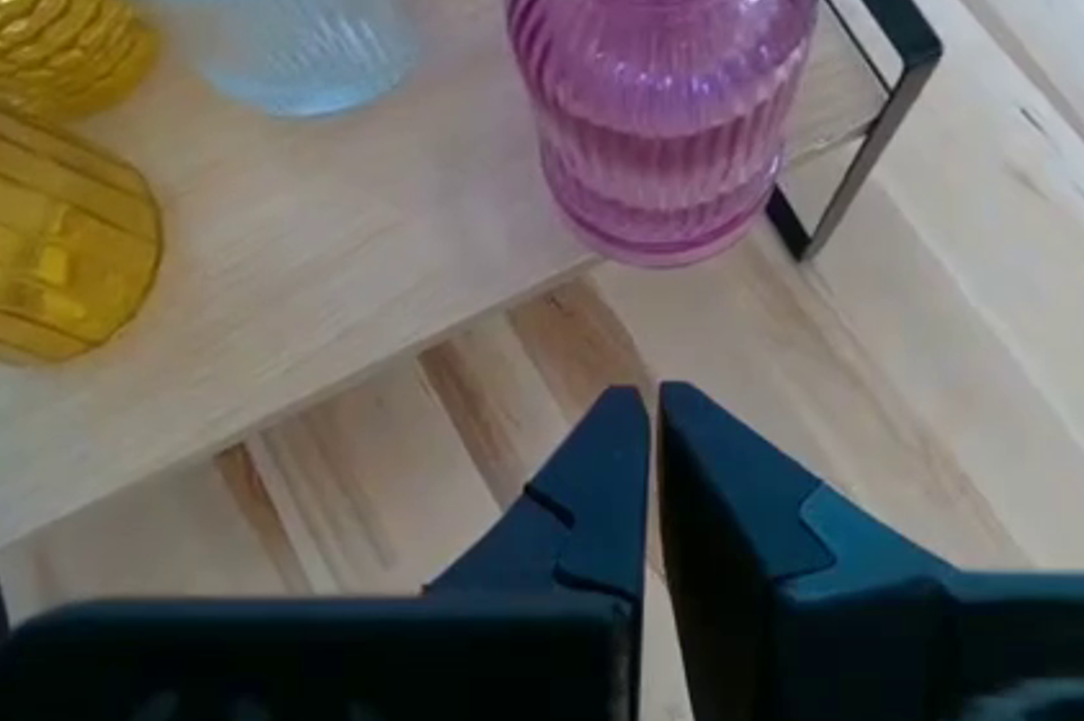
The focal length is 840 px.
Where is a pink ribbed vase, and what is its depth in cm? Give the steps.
Position in the image: (665, 57)
Endpoints: (511, 39), (812, 39)
Apparent size = 812 - 511 = 301 px
Actual size ~ 5.9 cm
Distance from the camera = focal length * actual size / apparent size = 840 * 5.9 / 301 = 16.5 cm
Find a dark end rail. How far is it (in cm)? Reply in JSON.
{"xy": [899, 34], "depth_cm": 21.1}
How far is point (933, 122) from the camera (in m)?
0.390
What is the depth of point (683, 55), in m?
0.155
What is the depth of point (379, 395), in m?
0.383
